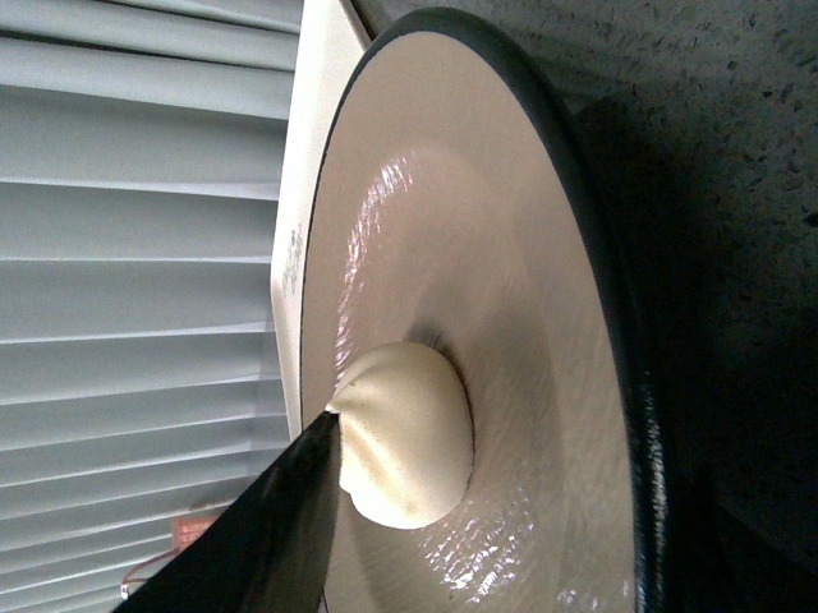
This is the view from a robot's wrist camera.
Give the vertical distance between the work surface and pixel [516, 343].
25 mm.
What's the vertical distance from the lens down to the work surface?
96 mm.
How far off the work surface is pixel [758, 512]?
0 mm.
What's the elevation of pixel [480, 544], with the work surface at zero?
27 mm.
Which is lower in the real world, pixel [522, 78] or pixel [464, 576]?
Pixel [464, 576].
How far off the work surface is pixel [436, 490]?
38 mm.
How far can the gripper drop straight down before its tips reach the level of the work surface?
51 mm.
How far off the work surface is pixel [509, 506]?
27 mm.
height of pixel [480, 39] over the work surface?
49 mm.
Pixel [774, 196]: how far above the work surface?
0 mm.
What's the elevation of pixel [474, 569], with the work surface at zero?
28 mm.
